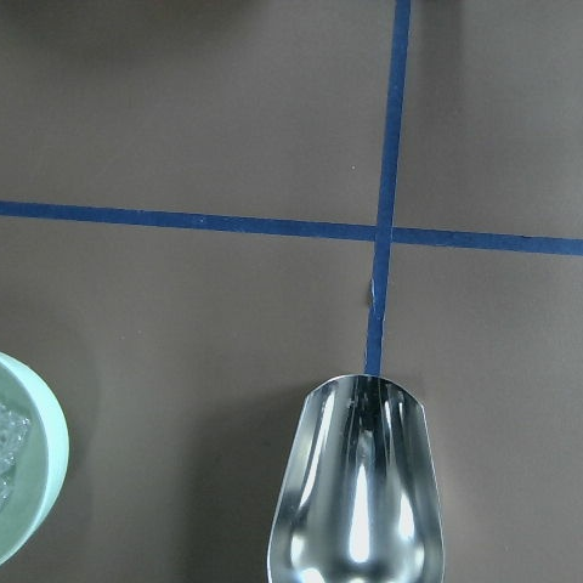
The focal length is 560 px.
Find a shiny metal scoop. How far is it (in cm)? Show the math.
Position in the image: (356, 519)
Endpoints: (284, 479), (434, 479)
Size in pixels = 434 − 284 = 150 px
True size ≈ 8.9 cm
Depth = focal length × true size ÷ size in pixels = 560 × 8.9 ÷ 150 = 33.2 cm
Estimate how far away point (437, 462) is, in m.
0.35
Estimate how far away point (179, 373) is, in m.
0.36
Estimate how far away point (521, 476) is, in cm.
34.4
